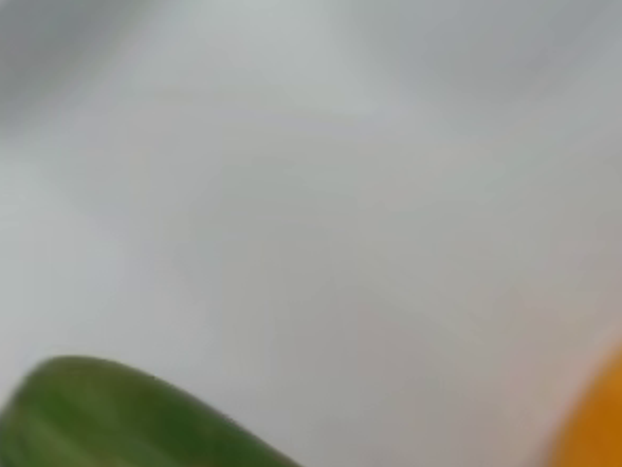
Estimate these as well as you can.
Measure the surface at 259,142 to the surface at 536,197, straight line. 7.0 cm.
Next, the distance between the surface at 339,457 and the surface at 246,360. 3.0 cm.
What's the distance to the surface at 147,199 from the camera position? 29.0 cm.
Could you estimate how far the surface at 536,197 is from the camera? 31.7 cm.
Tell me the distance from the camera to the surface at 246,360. 28.9 cm.
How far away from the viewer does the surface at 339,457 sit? 28.9 cm.
